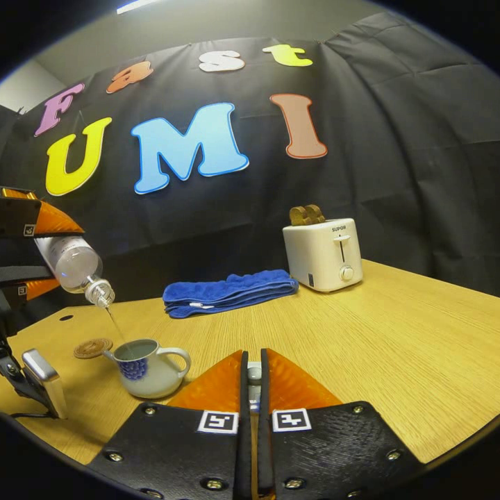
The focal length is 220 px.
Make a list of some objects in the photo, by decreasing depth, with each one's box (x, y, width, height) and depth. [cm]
- brown letter I: [269, 94, 58, 65]; 65.9 cm
- blue letter M: [131, 103, 118, 91]; 62.0 cm
- blue towel: [162, 269, 137, 49]; 51.5 cm
- white toaster: [283, 218, 80, 74]; 44.9 cm
- round wooden coaster: [74, 338, 39, 21]; 31.3 cm
- white ceramic mug: [103, 339, 88, 60]; 18.3 cm

